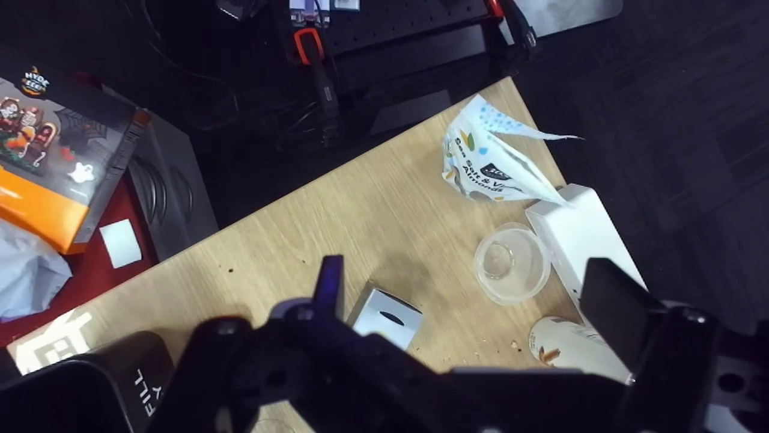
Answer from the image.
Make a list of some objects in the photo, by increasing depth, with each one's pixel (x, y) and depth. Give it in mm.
1. black container: [117, 386]; 395 mm
2. white plastic bag: [477, 163]; 473 mm
3. small white box: [376, 311]; 507 mm
4. white paper cup: [556, 341]; 556 mm
5. small white box: [572, 236]; 565 mm
6. clear plastic cup: [512, 264]; 583 mm
7. orange and black box: [66, 144]; 666 mm
8. white paper square: [122, 247]; 719 mm

